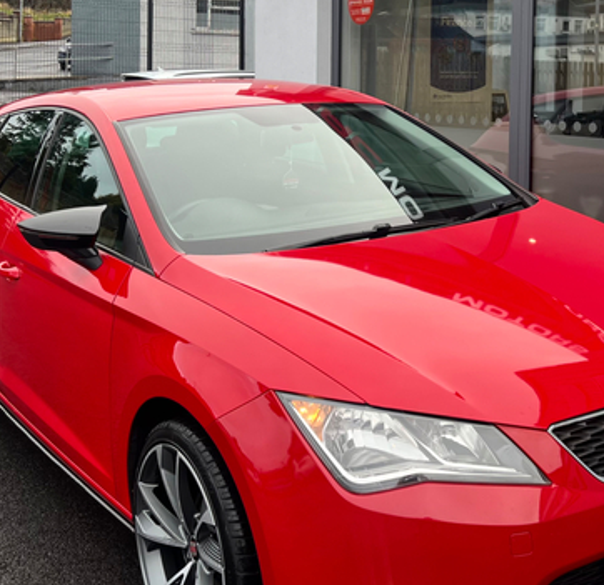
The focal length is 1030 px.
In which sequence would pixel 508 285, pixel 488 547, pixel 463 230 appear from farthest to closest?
pixel 463 230 → pixel 508 285 → pixel 488 547

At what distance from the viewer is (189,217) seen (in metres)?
3.30

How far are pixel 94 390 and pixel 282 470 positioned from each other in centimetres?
110

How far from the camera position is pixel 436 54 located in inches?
317

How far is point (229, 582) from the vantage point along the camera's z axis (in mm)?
2534

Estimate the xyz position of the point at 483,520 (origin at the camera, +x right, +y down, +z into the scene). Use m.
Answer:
(0.39, 0.50, 2.22)

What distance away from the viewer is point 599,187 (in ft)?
21.4

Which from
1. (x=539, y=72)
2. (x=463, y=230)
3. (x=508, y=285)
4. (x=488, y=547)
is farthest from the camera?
(x=539, y=72)

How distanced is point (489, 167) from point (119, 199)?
157cm

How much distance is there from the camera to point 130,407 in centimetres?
302

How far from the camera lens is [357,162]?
12.3ft

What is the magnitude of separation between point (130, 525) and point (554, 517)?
4.73 ft

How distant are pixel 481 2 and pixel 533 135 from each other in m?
1.16

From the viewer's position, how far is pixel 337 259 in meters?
3.08

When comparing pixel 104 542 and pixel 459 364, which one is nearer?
pixel 459 364

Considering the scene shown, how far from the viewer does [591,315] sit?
8.88 feet

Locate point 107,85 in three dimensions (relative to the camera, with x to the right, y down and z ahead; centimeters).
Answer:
(-82, -87, 442)

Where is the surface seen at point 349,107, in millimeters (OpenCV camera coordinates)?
(191, -742, 4131)

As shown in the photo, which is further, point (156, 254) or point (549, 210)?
point (549, 210)

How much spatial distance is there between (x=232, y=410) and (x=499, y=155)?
507 centimetres

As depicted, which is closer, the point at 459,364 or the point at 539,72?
the point at 459,364

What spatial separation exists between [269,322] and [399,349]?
358 millimetres

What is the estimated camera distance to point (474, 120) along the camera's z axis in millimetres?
7513
